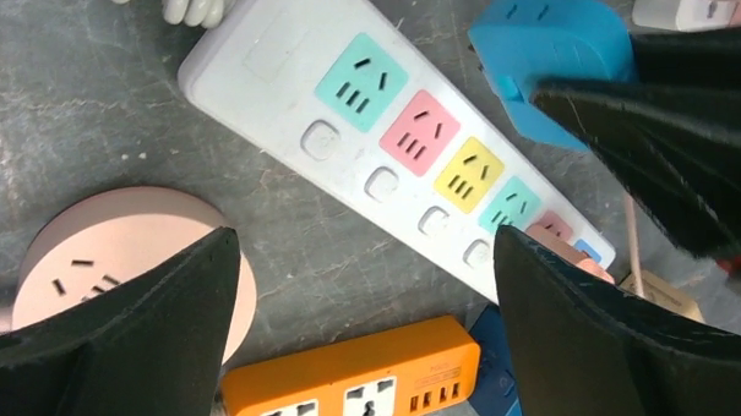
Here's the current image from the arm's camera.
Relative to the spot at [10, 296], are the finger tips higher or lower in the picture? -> higher
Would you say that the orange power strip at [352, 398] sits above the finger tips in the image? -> no
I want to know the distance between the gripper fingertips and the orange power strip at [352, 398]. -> 0.195 metres
